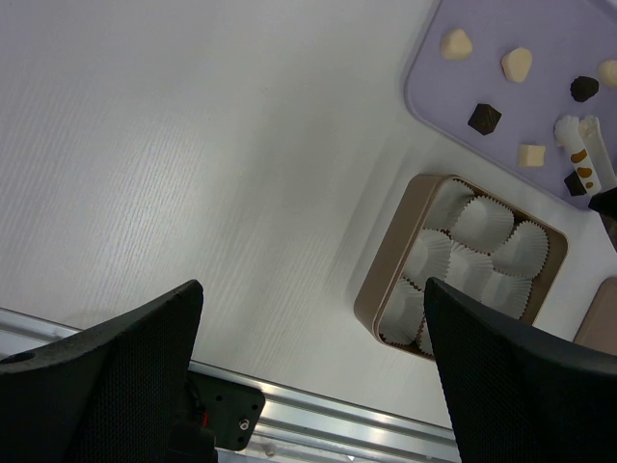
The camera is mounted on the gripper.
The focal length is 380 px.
Should someone behind the camera, looking the same way, grab the white crinkled paper cup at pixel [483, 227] with their left or right hand to avoid reaching across their body?
Right

Once the photo is flipped top to bottom, which side of the frame holds the white crinkled paper cup, left or right?
Right

Suppose the tan box at pixel [410, 216] gets nudged to the left in the picture; would it end up more centred?
Yes

